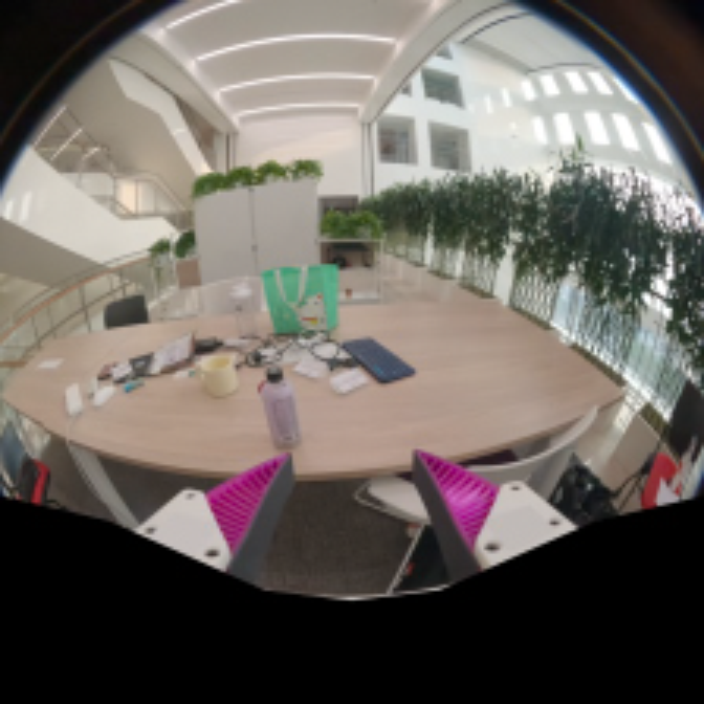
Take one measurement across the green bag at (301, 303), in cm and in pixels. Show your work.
Physical size: about 22.7 cm
Opposite edges: (299, 270), (304, 329)
Size in pixels = sqrt((304 - 299)^2 + (329 - 270)^2) = 59 px
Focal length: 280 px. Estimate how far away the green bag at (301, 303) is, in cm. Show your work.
Depth = focal length * physical size / size in pixels = 280 * 22.7 / 59 = 107.7 cm
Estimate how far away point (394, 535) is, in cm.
109.6
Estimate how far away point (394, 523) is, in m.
1.16
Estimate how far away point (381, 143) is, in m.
5.42
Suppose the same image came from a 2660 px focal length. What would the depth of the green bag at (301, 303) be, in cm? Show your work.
Depth = focal length * physical size / size in pixels = 2660 * 22.7 / 59 = 1023.4 cm
